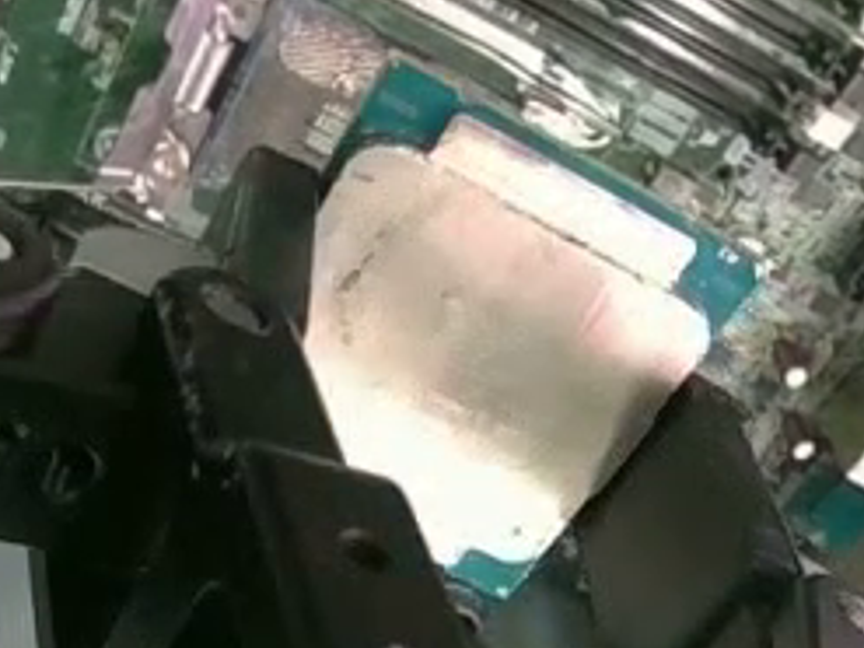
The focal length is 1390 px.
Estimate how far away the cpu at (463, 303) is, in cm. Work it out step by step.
Actual size ≈ 4.4 cm
Opposite edges: (329, 194), (636, 444)
Apparent size = √((636 − 329)² + (444 − 194)²) = 396 px
Depth = focal length × actual size ÷ apparent size = 1390 × 4.4 ÷ 396 = 15.4 cm
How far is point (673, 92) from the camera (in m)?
0.31
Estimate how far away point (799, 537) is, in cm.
37.1
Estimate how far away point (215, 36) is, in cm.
30.0
